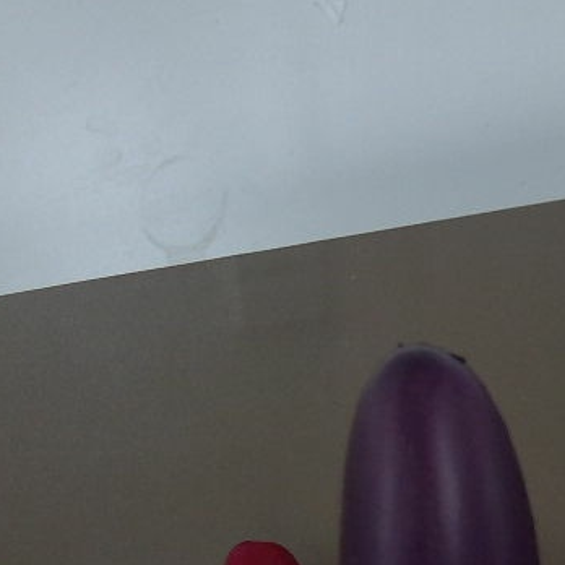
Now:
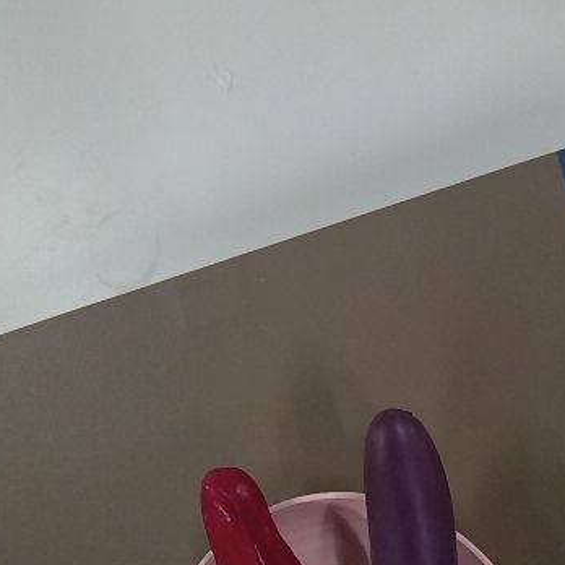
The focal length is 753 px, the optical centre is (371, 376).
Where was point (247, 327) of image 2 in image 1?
[323, 338]
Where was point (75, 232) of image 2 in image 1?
[126, 176]
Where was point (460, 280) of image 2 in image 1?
out of view
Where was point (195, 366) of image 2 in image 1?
[246, 378]
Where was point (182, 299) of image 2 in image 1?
[242, 286]
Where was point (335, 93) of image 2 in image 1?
[476, 42]
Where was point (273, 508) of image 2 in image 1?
out of view
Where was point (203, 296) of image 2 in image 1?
[271, 286]
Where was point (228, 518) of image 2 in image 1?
out of view
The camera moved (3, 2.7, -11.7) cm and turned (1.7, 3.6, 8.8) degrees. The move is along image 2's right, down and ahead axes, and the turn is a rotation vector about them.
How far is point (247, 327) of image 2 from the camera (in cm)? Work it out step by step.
In image 1: (323, 338)
Lens distortion: small
With the camera's turn undone = (323, 338) rotated by (-1.7, -3.6, -8.8) degrees = (272, 372)
Parallax in y = 372 - 327 = 45 px
Pixels from centre = 372 - 376 = -4 px
Depth = (focal length * move down - pixels from centre * move ahead) / parallax = (753 * 2.7 - (-4) * (-11.7)) / 45 = (2033.1 - 46.8) / 45 = 1986.3 / 45 = 44.1 cm
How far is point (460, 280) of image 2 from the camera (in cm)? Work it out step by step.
In image 1: out of view, so can't triangulate
Depth by eye ≈ 40.6 cm
